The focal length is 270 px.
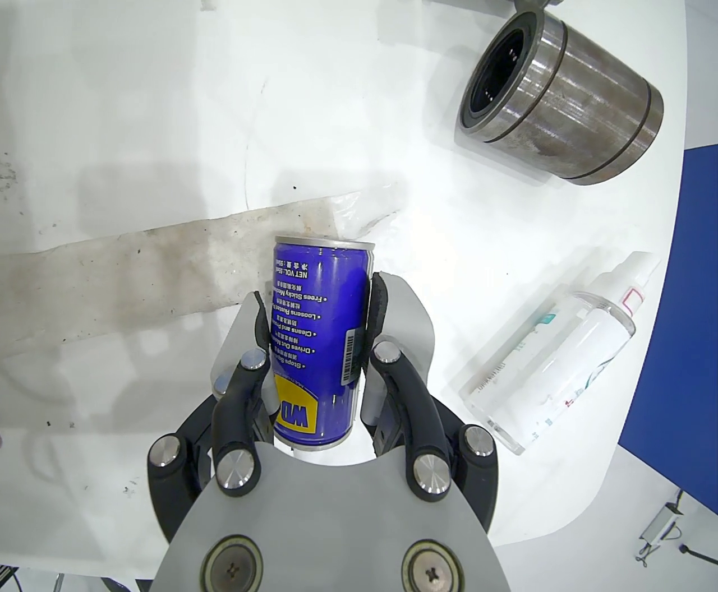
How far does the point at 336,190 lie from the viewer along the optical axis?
14.0cm

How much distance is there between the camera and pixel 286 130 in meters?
0.132

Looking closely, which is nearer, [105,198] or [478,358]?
[105,198]

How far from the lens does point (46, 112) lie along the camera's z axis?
119 millimetres

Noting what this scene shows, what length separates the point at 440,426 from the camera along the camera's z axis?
0.068 m

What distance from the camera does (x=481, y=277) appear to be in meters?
0.158

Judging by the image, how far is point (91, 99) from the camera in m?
0.120

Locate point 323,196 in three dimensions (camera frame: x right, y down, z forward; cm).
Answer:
(-0.9, -4.9, 14.0)

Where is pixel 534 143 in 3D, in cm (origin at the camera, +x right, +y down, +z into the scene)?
(8.4, -6.4, 10.9)

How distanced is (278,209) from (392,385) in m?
0.104

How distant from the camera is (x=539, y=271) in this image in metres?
0.161

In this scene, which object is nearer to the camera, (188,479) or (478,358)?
(188,479)

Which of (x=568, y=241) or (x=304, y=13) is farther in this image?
(x=568, y=241)

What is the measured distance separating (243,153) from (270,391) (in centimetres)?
11.3

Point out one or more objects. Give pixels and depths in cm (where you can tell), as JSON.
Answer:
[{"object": "steel bearing sleeve", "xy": [561, 107], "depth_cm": 9.6}, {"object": "clear bottle", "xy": [555, 370]}, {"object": "small blue can", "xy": [320, 342], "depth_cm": 10.0}]

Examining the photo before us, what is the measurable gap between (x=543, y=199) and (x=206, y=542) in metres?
0.206

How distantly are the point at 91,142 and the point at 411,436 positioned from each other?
0.184 m

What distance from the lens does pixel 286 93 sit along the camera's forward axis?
0.421 feet
